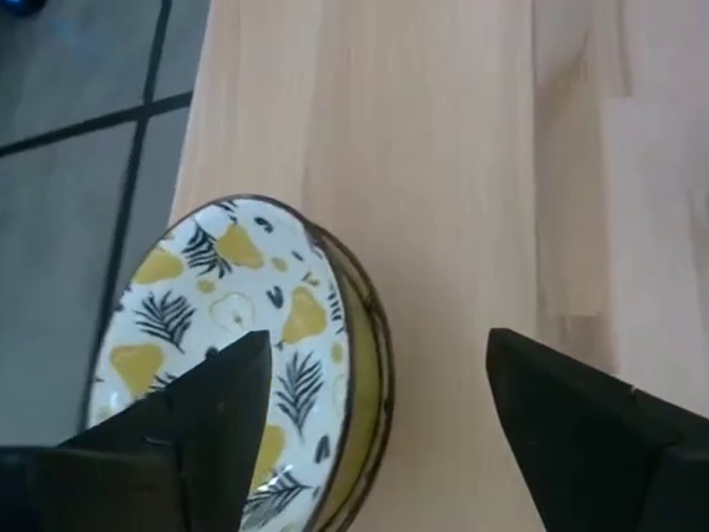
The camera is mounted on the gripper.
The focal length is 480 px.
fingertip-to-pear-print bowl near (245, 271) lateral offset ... Left 4.7 centimeters
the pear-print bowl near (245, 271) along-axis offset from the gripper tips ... 7.8 centimeters
